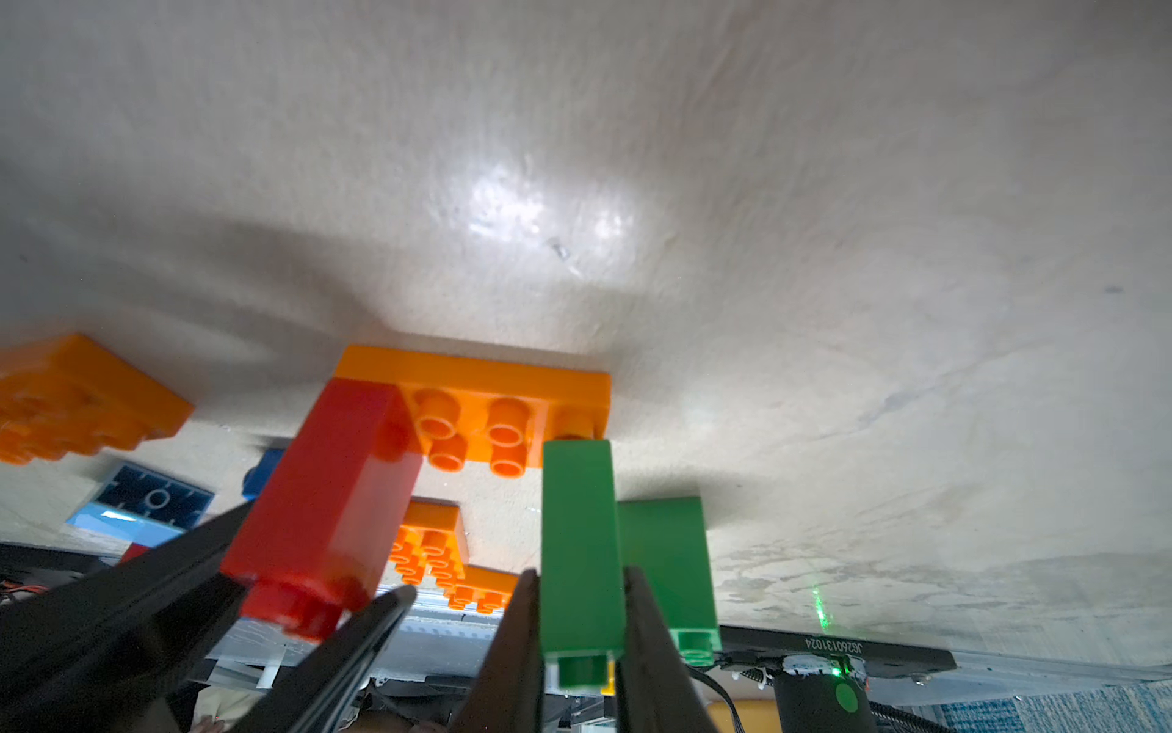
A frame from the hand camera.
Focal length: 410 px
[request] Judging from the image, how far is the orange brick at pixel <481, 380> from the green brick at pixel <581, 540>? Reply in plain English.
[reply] The vector from the orange brick at pixel <481, 380> to the green brick at pixel <581, 540> has a length of 4.0 cm.
